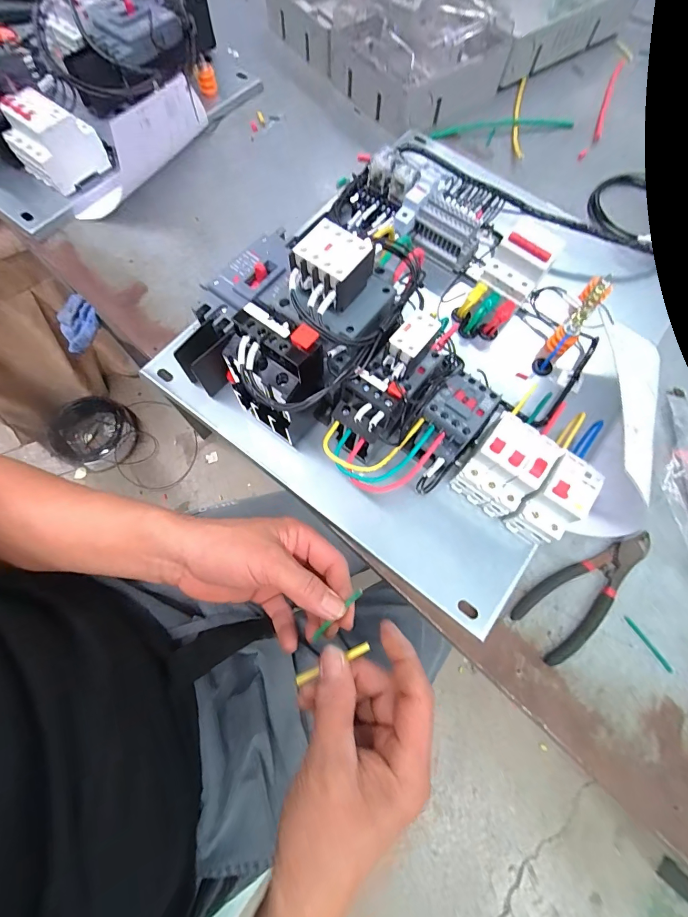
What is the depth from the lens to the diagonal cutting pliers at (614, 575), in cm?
36.5
